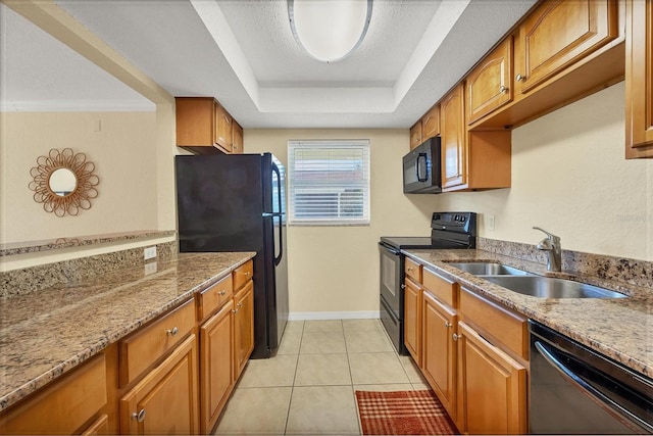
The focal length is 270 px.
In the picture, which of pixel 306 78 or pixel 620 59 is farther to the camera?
pixel 306 78

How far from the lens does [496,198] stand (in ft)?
7.07

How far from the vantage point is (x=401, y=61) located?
89.1 inches

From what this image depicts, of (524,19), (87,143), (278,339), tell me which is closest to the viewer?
(524,19)

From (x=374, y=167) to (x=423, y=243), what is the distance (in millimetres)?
1110

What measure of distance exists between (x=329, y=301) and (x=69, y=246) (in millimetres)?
2417

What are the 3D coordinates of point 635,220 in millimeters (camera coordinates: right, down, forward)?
(1342, 9, 1190)

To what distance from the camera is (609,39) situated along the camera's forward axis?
0.99 meters

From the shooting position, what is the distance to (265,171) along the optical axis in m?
2.23

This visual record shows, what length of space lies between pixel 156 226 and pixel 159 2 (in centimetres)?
160

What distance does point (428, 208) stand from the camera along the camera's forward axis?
10.6ft

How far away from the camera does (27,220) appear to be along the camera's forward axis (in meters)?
2.97

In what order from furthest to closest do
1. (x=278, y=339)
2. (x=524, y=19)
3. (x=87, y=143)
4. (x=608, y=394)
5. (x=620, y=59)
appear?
1. (x=87, y=143)
2. (x=278, y=339)
3. (x=524, y=19)
4. (x=620, y=59)
5. (x=608, y=394)

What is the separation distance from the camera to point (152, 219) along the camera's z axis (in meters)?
2.75

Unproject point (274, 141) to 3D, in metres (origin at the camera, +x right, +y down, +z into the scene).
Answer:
(-0.59, -0.88, 3.15)

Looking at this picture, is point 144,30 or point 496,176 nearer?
point 144,30

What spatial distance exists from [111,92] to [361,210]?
2898mm

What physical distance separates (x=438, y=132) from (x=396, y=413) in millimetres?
2161

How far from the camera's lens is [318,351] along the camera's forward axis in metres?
2.43

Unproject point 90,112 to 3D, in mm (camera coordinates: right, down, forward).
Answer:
(-2613, -1162, 3027)

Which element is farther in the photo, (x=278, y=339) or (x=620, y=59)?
(x=278, y=339)

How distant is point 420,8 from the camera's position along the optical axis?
5.45 feet

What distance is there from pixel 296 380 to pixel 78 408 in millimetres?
1581
